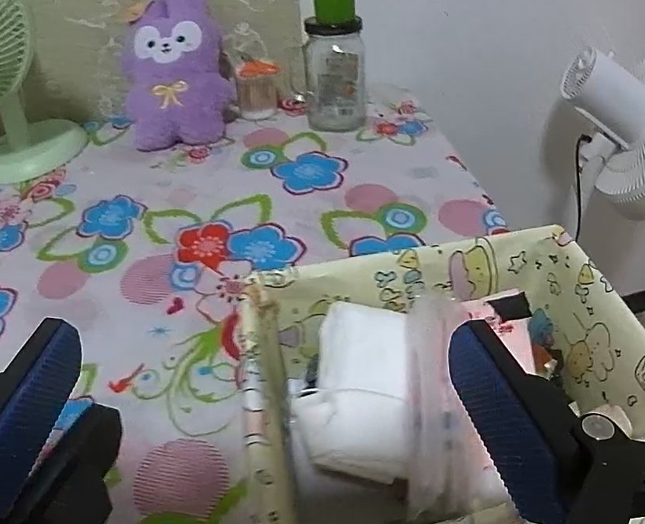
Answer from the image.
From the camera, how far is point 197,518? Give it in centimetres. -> 24.0 centimetres
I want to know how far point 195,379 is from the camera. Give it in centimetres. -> 31.7 centimetres
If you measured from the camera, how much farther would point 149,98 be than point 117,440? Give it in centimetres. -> 44.1 centimetres
